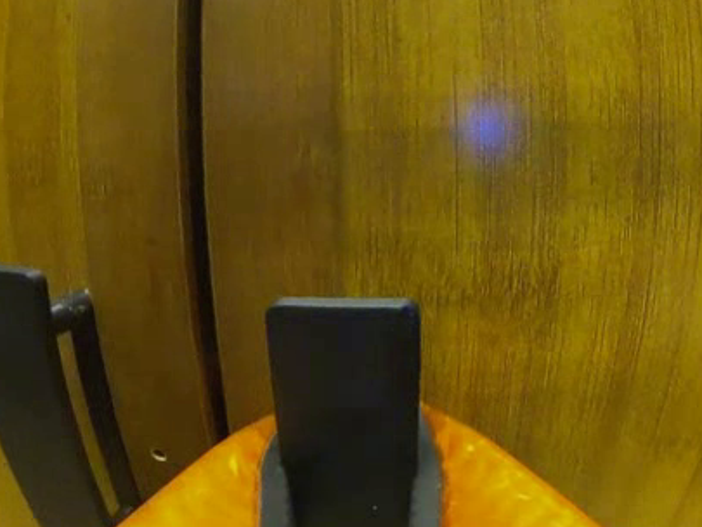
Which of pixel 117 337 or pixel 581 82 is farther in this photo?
pixel 117 337

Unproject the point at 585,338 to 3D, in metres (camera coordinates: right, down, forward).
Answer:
(0.063, 0.025, 0.140)

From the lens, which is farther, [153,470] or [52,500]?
[153,470]

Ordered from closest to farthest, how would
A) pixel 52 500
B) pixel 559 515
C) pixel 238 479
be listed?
1. pixel 559 515
2. pixel 238 479
3. pixel 52 500

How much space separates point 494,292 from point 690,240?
0.183 feet

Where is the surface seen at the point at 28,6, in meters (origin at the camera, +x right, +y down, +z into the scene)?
(-0.100, -0.086, 0.132)

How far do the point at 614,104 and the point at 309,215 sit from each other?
3.21 inches

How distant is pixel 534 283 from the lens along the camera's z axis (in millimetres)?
137

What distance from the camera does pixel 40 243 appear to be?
0.15m

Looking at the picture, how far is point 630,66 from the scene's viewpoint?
0.12 meters

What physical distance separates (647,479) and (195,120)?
18.7 cm

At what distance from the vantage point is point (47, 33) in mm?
134

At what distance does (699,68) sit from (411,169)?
0.08 metres

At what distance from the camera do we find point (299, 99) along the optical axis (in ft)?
0.41

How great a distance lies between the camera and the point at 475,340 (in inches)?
5.65

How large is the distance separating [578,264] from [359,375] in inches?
2.63

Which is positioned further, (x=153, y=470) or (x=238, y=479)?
(x=153, y=470)

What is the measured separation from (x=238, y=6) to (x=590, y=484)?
0.622 ft

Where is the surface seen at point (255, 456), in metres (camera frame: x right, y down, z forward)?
(-0.021, 0.051, 0.119)

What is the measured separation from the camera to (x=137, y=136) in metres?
0.13

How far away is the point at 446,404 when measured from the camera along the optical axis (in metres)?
0.15

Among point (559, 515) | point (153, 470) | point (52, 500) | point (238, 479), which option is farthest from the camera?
point (153, 470)

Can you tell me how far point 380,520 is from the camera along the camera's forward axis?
105 mm
